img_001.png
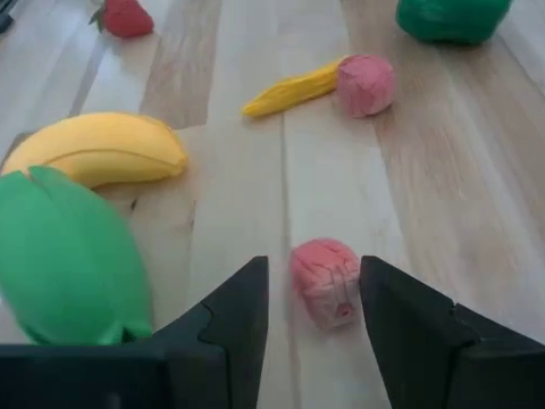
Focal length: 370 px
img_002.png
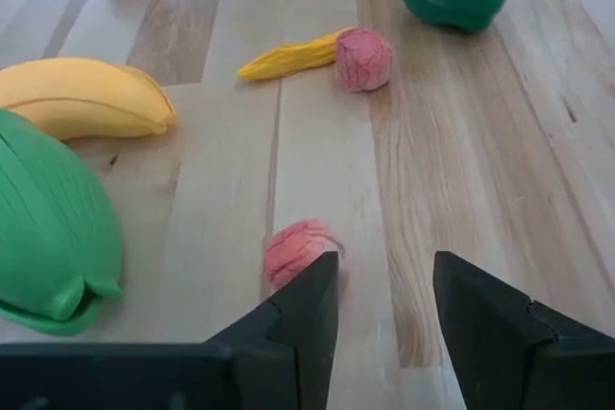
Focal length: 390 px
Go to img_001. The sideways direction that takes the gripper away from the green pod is right.
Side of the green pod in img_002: left.
